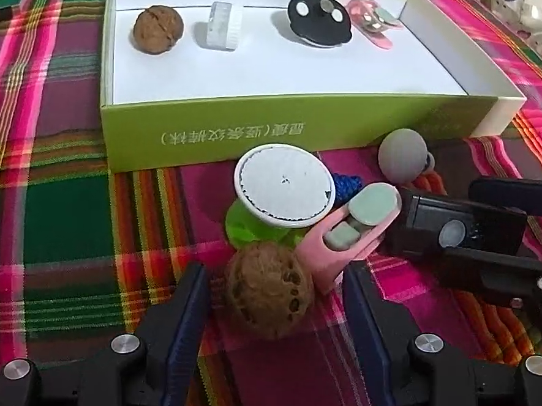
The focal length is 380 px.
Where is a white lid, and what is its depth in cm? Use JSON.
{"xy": [283, 185], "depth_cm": 12.2}
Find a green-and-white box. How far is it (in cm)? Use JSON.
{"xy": [215, 133], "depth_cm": 14.4}
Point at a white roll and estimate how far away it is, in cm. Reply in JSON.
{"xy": [222, 24], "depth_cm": 19.6}
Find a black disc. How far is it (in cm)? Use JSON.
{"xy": [320, 20], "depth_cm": 23.5}
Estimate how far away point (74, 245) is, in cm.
12.3
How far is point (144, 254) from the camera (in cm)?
12.8
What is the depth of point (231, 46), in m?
0.21
